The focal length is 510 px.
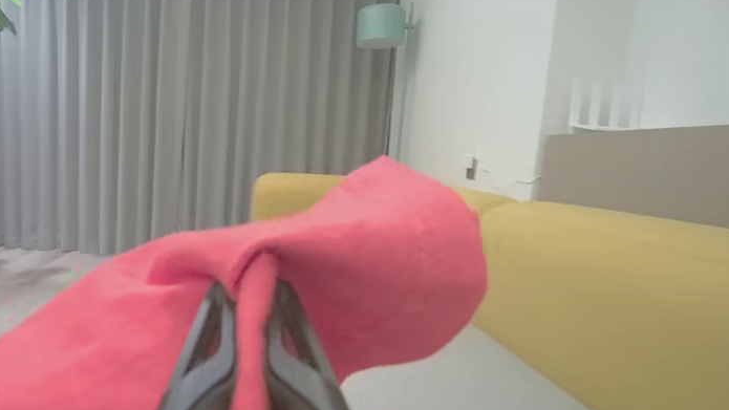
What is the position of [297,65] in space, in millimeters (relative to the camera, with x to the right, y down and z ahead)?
(-472, -971, 3651)

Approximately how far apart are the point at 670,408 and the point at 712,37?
122.2 cm

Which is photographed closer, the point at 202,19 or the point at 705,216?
the point at 705,216

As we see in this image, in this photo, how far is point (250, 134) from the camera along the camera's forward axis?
141.90 inches

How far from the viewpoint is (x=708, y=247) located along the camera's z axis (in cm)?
95.1

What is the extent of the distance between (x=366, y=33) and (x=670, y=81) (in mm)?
1808

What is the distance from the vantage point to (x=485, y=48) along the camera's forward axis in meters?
2.439

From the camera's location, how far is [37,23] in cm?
322.6

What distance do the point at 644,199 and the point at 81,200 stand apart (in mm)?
3276

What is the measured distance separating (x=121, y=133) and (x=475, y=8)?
2.347 meters

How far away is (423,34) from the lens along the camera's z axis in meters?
3.268

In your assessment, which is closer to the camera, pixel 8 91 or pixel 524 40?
pixel 524 40

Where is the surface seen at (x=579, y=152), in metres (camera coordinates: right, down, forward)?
(0.647, -0.156, 1.771)

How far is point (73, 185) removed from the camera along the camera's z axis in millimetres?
3332

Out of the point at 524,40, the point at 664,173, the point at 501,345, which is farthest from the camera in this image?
the point at 524,40

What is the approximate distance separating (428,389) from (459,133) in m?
1.840

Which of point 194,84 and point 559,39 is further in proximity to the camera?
point 194,84

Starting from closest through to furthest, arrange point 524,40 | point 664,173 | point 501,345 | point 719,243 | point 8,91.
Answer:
point 719,243
point 501,345
point 664,173
point 524,40
point 8,91

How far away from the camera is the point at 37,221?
3.289 m

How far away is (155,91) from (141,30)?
41.9 cm

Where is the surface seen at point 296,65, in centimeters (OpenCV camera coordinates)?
(-47.9, -97.2, 365.0)

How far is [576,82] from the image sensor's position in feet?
6.421

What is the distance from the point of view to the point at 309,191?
2.773m
